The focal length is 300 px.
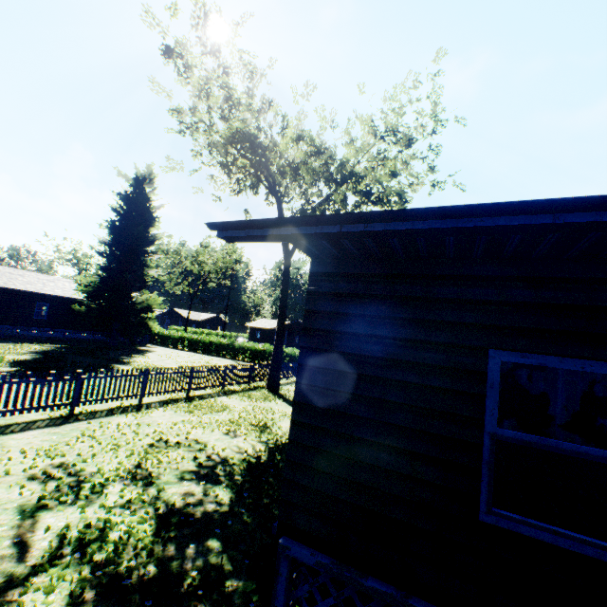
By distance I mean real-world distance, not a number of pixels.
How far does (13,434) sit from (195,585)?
7235 mm

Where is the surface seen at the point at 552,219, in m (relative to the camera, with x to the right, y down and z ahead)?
(1.59, -0.54, 1.94)

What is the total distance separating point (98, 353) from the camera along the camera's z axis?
24.8 m

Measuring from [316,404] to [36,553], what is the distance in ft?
14.8

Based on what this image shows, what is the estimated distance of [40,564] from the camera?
405 centimetres

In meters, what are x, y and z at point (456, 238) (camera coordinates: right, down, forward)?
(1.38, -0.58, 2.73)

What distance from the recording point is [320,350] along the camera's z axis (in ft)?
12.4

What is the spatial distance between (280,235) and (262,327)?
65.8 m

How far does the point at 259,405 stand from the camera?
14.4m

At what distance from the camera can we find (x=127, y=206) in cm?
3369

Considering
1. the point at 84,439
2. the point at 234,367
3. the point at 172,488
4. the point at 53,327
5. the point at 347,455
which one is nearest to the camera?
the point at 347,455

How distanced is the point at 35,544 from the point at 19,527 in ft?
1.92

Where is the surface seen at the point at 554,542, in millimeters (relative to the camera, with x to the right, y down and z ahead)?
(2142, 2045, 2592)

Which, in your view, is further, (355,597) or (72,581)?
(72,581)

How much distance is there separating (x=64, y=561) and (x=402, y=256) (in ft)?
19.8

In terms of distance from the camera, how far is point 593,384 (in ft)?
33.2

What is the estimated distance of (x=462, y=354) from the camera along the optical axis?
312 centimetres

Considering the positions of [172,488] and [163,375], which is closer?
[172,488]

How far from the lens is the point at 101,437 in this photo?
8.39m

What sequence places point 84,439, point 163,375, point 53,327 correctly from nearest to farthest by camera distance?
point 84,439 → point 163,375 → point 53,327

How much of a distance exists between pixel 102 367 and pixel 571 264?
21809 mm

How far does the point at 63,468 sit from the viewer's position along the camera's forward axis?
21.2ft

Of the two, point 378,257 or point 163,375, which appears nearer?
point 378,257
